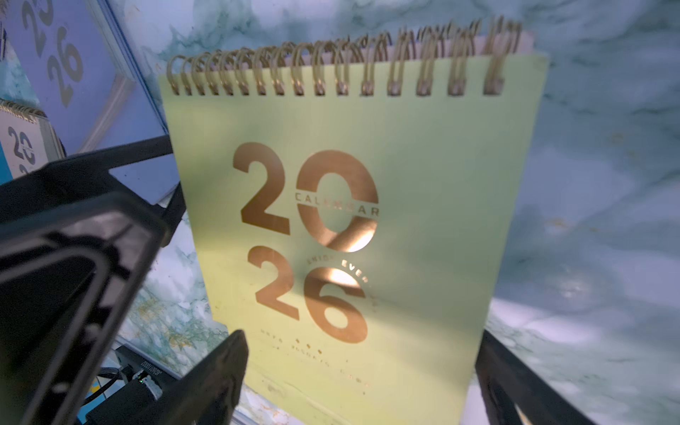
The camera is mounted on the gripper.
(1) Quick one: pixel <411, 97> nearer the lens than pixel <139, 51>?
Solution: yes
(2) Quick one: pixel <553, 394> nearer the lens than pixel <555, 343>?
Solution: yes
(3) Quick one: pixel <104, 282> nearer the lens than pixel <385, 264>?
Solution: yes
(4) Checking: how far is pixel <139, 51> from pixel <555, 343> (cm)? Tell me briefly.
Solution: As the crow flies, pixel <139, 51> to pixel <555, 343> is 30.8 centimetres.
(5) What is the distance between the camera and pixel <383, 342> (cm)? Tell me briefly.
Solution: Pixel <383, 342> is at a depth of 10.0 centimetres.
